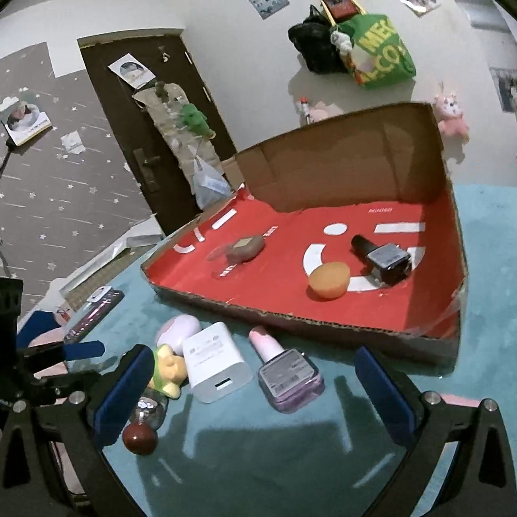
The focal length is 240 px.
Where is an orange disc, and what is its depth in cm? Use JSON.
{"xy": [329, 279], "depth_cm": 20.0}
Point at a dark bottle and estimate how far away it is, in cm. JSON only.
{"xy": [384, 256], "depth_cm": 18.6}
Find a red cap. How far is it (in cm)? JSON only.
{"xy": [140, 439], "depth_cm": 13.4}
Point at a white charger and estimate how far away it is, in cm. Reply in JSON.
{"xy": [218, 367], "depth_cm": 16.2}
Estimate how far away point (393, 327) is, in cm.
15.0
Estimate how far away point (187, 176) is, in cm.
128.3
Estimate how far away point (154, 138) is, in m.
1.124
